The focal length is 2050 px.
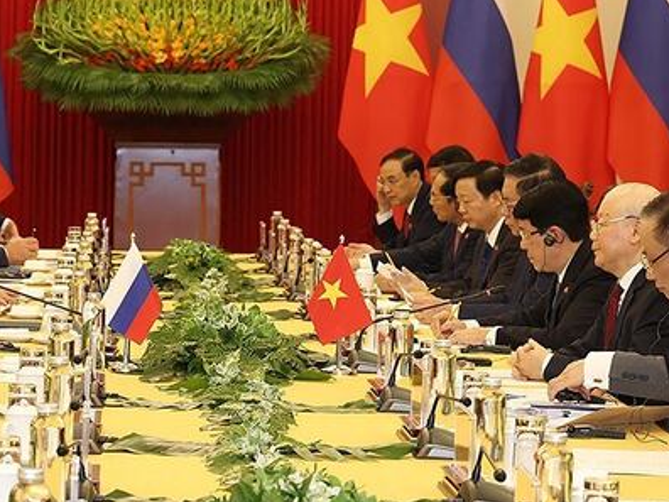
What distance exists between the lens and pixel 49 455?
3285 millimetres

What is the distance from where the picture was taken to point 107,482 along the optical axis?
12.6 ft

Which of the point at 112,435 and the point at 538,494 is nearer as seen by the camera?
the point at 538,494

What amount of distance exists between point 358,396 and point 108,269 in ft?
12.5

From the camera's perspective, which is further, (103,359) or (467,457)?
(103,359)

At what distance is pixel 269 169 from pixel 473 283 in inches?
156

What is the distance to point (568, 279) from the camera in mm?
6968

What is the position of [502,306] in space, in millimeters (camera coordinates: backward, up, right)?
(-7941, -216, 649)

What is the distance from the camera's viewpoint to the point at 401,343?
537 centimetres

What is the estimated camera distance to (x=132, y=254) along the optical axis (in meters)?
5.65

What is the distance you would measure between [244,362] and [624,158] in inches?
237

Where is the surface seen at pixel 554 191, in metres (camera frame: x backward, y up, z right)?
(-7.03, 0.20, 0.75)

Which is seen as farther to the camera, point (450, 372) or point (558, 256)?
point (558, 256)

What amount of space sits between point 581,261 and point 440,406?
7.95 feet

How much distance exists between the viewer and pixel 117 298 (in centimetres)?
546

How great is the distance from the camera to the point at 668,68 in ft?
37.4

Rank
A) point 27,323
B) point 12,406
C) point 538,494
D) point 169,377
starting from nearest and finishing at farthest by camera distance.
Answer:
point 538,494 < point 12,406 < point 169,377 < point 27,323

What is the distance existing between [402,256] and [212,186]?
1290 millimetres

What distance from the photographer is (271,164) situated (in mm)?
12810

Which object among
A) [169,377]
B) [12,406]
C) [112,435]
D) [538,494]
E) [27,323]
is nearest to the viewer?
[538,494]

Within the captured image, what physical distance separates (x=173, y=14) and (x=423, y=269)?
1860mm

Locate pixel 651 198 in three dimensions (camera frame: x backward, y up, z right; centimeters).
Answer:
(-609, 15, 93)

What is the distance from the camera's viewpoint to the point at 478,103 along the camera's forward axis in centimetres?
1154
